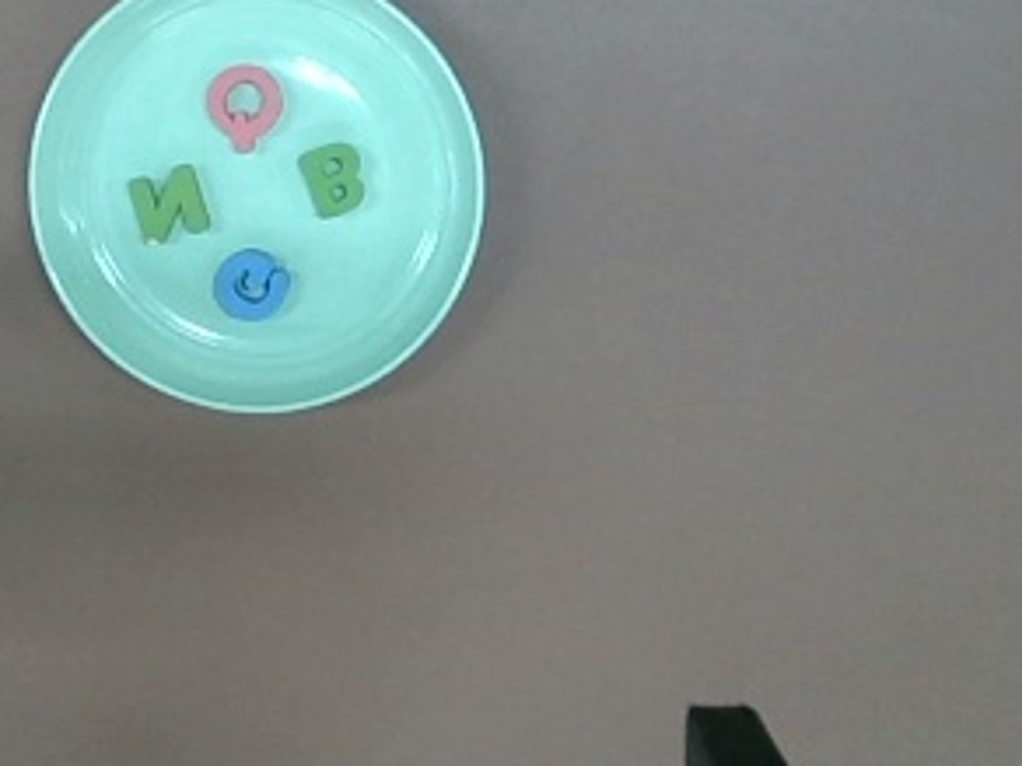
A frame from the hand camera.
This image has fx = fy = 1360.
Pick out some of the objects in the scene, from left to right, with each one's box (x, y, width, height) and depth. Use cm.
1. green letter: [130, 164, 80, 81]; 61.1 cm
2. pink letter: [206, 63, 78, 91]; 60.4 cm
3. green letter: [298, 143, 70, 77]; 60.6 cm

